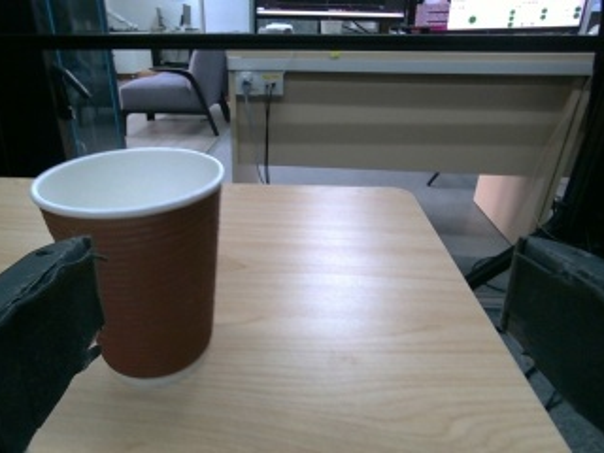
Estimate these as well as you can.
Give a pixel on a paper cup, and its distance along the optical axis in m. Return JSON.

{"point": [134, 267], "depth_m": 0.168}

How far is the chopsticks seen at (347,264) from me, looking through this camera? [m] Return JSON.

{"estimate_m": null}

